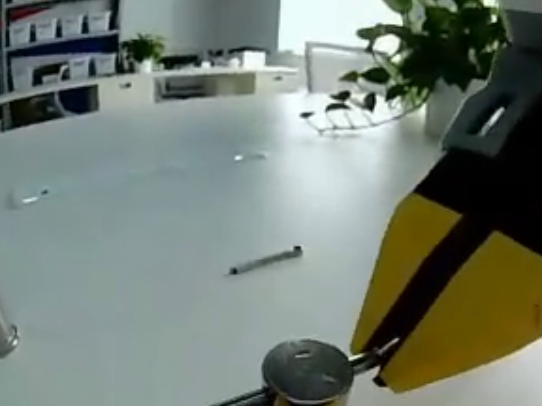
1. From this vantage point, how far off is point (350, 62) (feet)?
5.4
2. Which is farther from the spot the photo was taken from, point (247, 339) or point (335, 25)?
point (335, 25)
3. depth from camera for point (407, 250)
Measure in feet.
0.3
4. For point (486, 359) and point (249, 8), whose distance to the camera is larger?
point (249, 8)
